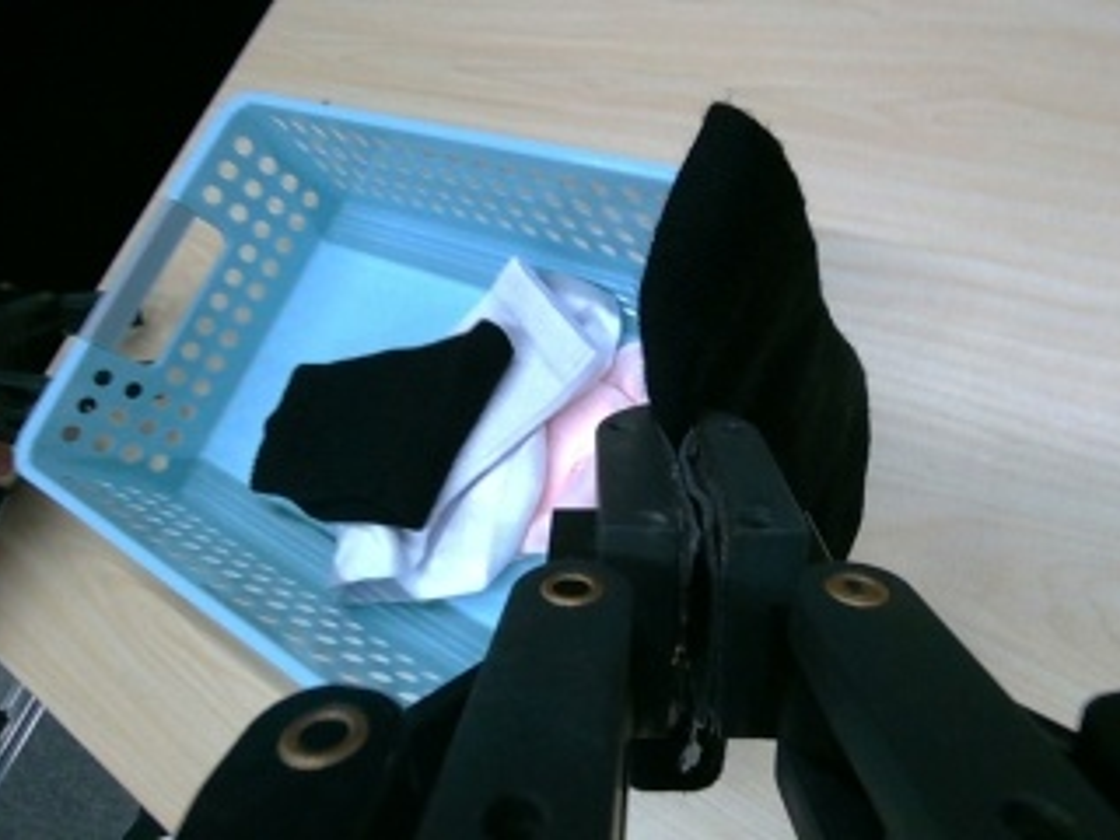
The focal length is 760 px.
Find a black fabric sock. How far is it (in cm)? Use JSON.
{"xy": [747, 351], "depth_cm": 11.8}
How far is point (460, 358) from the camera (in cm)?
32.0
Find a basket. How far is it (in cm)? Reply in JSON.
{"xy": [372, 211], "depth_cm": 42.8}
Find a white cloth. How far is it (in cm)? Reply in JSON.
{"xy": [558, 316], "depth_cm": 32.2}
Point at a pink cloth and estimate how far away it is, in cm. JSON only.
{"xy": [561, 484], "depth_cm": 31.7}
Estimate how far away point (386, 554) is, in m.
0.315
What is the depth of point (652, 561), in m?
0.078
